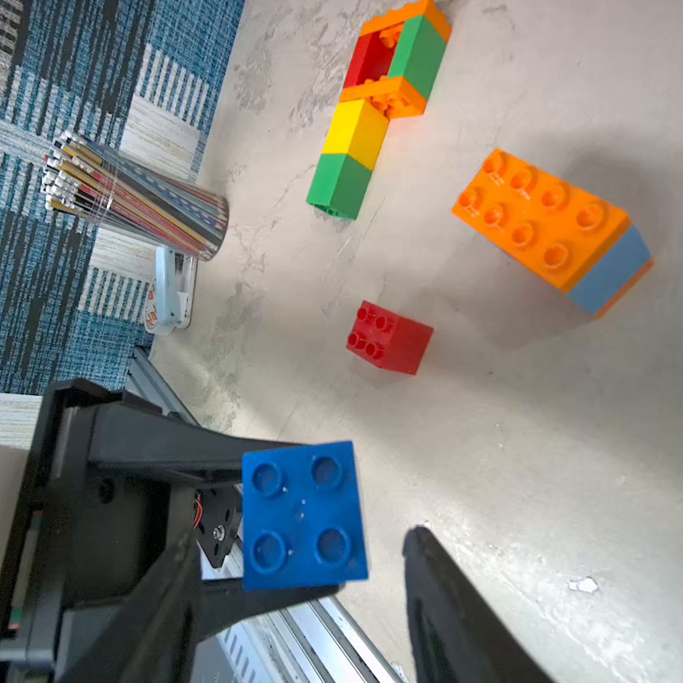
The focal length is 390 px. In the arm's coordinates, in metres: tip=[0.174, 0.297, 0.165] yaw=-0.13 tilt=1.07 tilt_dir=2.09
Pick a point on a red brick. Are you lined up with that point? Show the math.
Red brick: at (391, 338)
Going straight down, the gripper lands at: (330, 552)
Offset right in the picture ≈ -0.051 m, after correcting for the viewing angle (in raw pixels, the point is right of the landing spot)
Offset up in the picture ≈ 0.089 m
Picture right, in the arm's axes = (cos(yaw), sin(yaw)) = (cos(-0.13), sin(-0.13)) = (0.992, -0.130)
Picture up, in the arm's axes = (-sin(yaw), cos(yaw)) = (0.130, 0.992)
Move = offset right × picture right + offset up × picture up = -0.051 × (0.992, -0.130) + 0.089 × (0.130, 0.992) = (-0.039, 0.095) m
Target = tip + move = (0.174, 0.297) + (-0.039, 0.095) = (0.135, 0.392) m
Length of the move = √((-0.039)² + 0.095²) = 0.103 m
Lined up (within 0.02 m)? 0.103 ≥ 0.02, so no
